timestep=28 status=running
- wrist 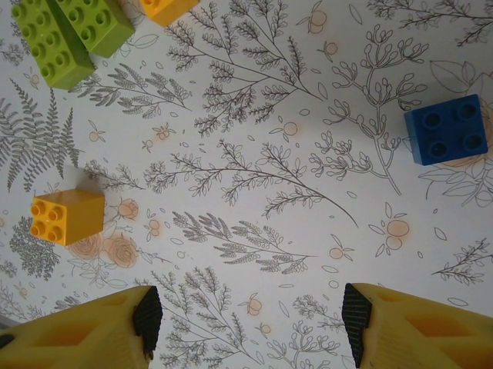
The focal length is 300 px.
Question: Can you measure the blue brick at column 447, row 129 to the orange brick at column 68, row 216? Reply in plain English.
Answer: The Euclidean distance from the blue brick at column 447, row 129 to the orange brick at column 68, row 216 measures 249 mm.

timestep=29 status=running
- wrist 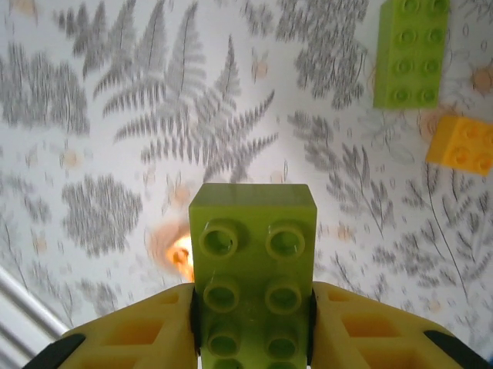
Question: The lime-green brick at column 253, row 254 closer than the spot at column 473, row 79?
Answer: yes

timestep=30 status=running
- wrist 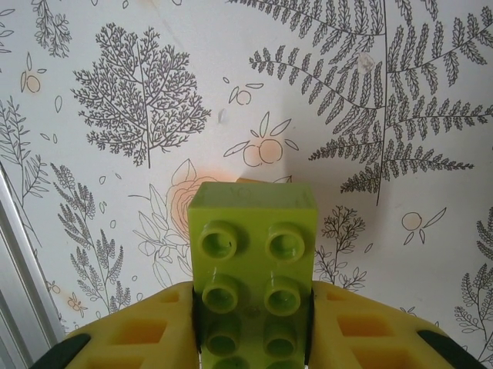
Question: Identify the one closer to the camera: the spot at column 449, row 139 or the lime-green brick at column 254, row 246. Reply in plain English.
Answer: Checking the spot at column 449, row 139 against the lime-green brick at column 254, row 246, the one with less depth is the lime-green brick at column 254, row 246.

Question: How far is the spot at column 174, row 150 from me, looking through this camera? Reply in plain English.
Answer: The spot at column 174, row 150 is at a depth of 136 mm.

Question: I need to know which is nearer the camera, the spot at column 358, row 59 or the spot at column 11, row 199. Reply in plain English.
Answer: Between the spot at column 358, row 59 and the spot at column 11, row 199, the one closer to the camera is the spot at column 358, row 59.

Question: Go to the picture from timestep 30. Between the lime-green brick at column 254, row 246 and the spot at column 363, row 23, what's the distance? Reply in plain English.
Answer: Going straight from the lime-green brick at column 254, row 246 to the spot at column 363, row 23 covers 87 mm.

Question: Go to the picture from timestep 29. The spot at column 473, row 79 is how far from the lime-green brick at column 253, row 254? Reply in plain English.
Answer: Straight-line distance, the lime-green brick at column 253, row 254 to the spot at column 473, row 79: 204 mm.

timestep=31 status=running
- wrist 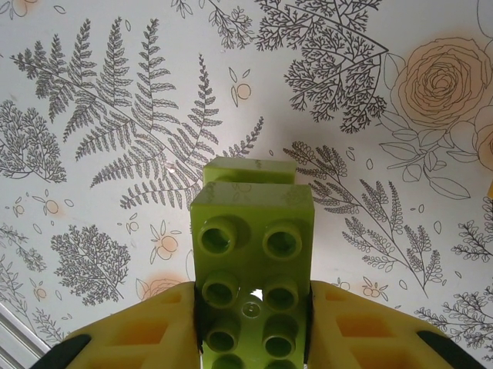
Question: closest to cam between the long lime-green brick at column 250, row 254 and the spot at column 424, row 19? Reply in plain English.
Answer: Comparing how far the long lime-green brick at column 250, row 254 and the spot at column 424, row 19 are from the camera, the nearer is the long lime-green brick at column 250, row 254.

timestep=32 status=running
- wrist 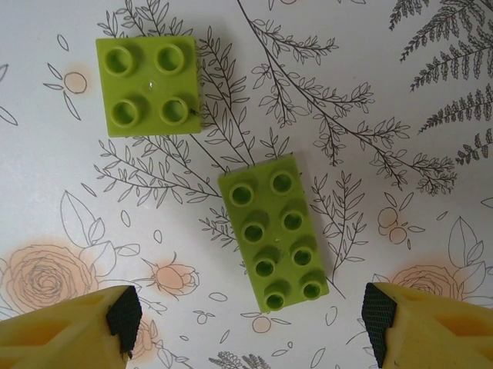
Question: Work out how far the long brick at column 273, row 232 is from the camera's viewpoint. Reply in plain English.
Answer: Relative to the camera, the long brick at column 273, row 232 sits at a depth of 121 mm.

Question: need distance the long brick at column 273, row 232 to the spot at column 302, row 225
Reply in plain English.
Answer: The direct distance between the long brick at column 273, row 232 and the spot at column 302, row 225 works out to 12 mm.

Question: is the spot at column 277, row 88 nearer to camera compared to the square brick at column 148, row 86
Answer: no

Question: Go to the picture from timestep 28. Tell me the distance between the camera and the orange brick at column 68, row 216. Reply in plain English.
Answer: Measured from the camera, the orange brick at column 68, row 216 is 217 mm away.

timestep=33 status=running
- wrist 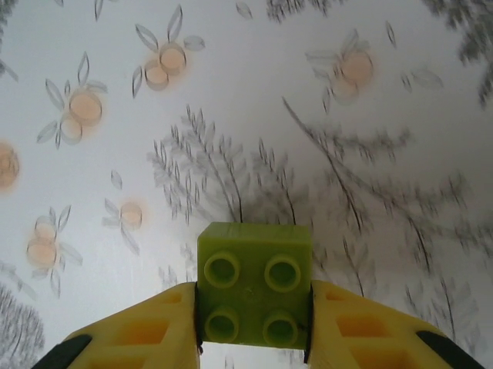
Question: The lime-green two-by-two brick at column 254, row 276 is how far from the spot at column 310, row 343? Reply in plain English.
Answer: Between the spot at column 310, row 343 and the lime-green two-by-two brick at column 254, row 276, the distance is 27 mm.

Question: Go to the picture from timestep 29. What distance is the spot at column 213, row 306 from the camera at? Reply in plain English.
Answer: The spot at column 213, row 306 is at a depth of 80 mm.

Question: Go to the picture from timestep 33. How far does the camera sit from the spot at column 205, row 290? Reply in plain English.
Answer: The z-distance from the camera to the spot at column 205, row 290 is 84 mm.

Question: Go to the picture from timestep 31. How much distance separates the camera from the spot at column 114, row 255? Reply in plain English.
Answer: Seen from the camera, the spot at column 114, row 255 lies at a depth of 194 mm.

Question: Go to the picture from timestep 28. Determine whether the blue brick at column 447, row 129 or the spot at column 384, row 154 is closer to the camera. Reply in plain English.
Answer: The blue brick at column 447, row 129 and the spot at column 384, row 154 differ in depth, and the closer of them is the blue brick at column 447, row 129.

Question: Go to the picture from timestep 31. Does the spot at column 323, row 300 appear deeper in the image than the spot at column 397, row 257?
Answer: no

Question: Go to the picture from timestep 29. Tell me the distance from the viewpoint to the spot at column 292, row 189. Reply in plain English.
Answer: The distance from the camera to the spot at column 292, row 189 is 90 mm.

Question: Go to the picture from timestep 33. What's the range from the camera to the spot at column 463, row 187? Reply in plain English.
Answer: Relative to the camera, the spot at column 463, row 187 sits at a depth of 98 mm.

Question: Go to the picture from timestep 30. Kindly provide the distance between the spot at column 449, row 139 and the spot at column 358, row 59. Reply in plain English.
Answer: The distance from the spot at column 449, row 139 to the spot at column 358, row 59 is 46 mm.

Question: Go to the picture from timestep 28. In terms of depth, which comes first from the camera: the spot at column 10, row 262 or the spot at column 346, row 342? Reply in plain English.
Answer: Of the spot at column 10, row 262 and the spot at column 346, row 342, the camera is closer to the spot at column 346, row 342.

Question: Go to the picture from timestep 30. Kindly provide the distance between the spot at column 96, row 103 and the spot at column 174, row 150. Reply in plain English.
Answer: The estimated distance from the spot at column 174, row 150 to the spot at column 96, row 103 is 42 mm.

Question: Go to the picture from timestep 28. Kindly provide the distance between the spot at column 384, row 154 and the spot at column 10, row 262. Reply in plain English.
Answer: Between the spot at column 384, row 154 and the spot at column 10, row 262, the distance is 349 mm.

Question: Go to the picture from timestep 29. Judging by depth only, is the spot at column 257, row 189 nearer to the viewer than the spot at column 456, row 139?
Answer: yes

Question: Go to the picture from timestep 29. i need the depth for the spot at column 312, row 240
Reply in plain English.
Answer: The spot at column 312, row 240 is at a depth of 78 mm.

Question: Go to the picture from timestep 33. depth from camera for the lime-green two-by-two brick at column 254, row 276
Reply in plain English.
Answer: The distance from the camera to the lime-green two-by-two brick at column 254, row 276 is 82 mm.

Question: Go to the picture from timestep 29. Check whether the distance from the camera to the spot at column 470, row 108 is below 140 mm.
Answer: no

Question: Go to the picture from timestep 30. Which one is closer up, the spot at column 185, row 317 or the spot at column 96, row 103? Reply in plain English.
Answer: In the depth comparison of the spot at column 185, row 317 and the spot at column 96, row 103, the closer one is the spot at column 185, row 317.

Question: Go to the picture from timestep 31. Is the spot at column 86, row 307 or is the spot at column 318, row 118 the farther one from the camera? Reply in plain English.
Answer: Between the spot at column 86, row 307 and the spot at column 318, row 118, the more distant from the lens is the spot at column 86, row 307.

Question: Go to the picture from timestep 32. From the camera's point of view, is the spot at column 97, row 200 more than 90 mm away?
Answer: yes

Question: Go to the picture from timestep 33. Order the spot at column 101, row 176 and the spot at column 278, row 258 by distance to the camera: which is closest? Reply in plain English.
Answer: In the depth comparison of the spot at column 101, row 176 and the spot at column 278, row 258, the closer one is the spot at column 278, row 258.

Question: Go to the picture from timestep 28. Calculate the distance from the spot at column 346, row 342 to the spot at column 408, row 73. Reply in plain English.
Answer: Straight-line distance, the spot at column 346, row 342 to the spot at column 408, row 73: 183 mm.

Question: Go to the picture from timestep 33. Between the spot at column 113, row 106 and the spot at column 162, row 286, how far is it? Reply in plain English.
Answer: The real-world distance between the spot at column 162, row 286 and the spot at column 113, row 106 is approximately 69 mm.

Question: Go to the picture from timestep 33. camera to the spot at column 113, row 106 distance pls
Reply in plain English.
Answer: The spot at column 113, row 106 lies at roughly 108 mm from the camera.

